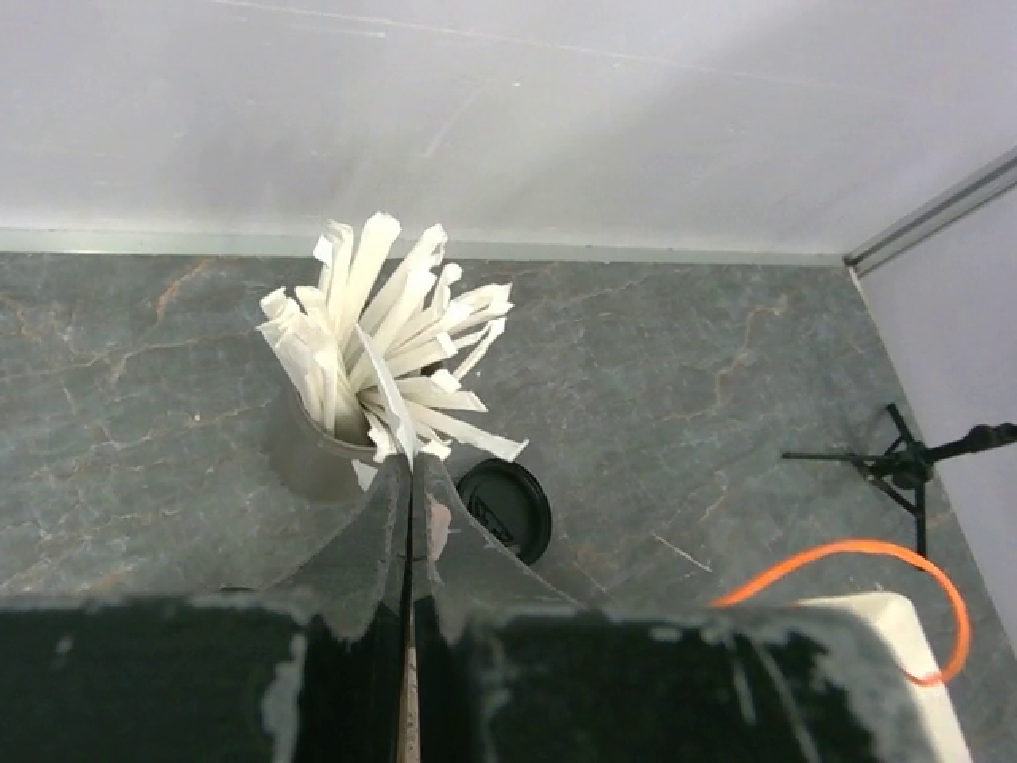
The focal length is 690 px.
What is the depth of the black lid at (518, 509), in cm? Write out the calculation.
Actual span ≈ 9.0 cm
Endpoints: (472, 467), (549, 538)
Span in the image = √((549 − 472)² + (538 − 467)²) = 105 px
Distance from the camera = focal length × actual span ÷ span in the image = 690 × 9.0 ÷ 105 = 59.1 cm
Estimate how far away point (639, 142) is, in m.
0.613
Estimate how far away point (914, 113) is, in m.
0.636
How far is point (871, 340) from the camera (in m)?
0.824
